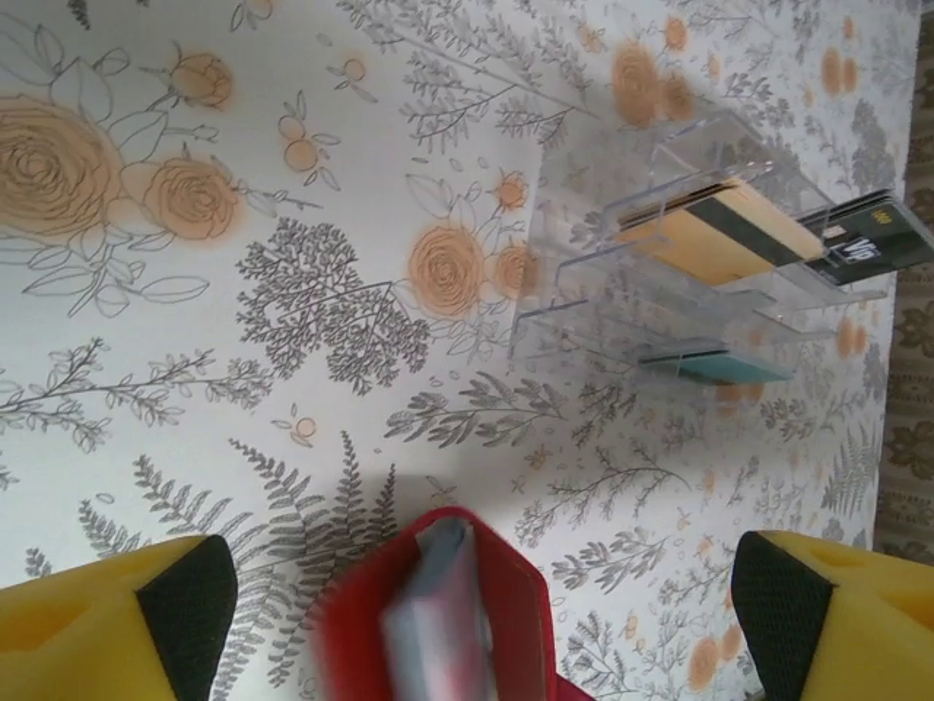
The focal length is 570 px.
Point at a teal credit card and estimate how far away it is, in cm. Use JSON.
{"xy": [721, 365], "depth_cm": 32.7}
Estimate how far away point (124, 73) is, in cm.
17.5
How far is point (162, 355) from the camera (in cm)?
18.7
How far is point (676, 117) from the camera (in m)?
0.352
